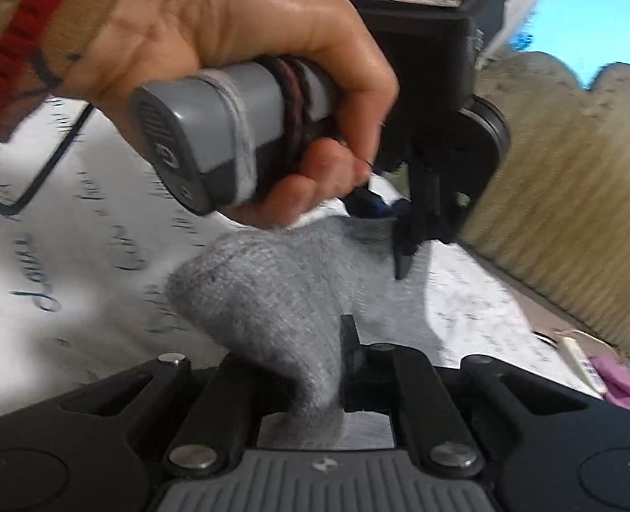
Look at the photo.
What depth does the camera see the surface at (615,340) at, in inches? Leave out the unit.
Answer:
60.4
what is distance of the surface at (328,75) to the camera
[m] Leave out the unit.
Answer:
0.155
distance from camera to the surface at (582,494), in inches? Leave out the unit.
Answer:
1.8
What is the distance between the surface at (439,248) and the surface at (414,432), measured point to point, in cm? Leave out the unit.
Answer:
65.7
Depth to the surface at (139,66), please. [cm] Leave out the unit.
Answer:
12.1
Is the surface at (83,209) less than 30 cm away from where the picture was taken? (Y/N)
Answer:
Y
